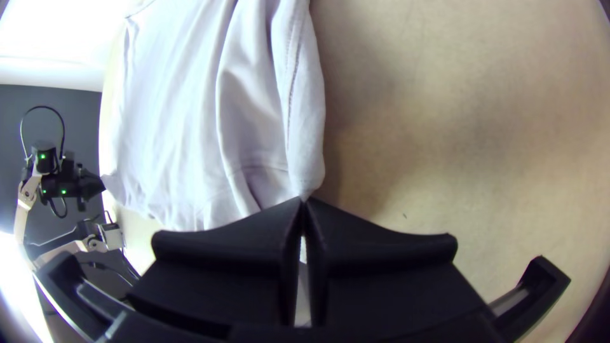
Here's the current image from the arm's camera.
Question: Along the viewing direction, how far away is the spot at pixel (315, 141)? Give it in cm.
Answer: 11.7 cm or so.

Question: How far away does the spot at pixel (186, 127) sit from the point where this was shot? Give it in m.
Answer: I'd say 0.212 m.

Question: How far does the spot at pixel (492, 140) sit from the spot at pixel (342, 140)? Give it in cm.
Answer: 9.6 cm

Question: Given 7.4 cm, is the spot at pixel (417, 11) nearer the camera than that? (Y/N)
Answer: N

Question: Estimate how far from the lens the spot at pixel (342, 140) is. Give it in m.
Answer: Its depth is about 0.136 m.

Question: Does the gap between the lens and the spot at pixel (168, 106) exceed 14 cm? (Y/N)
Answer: Y

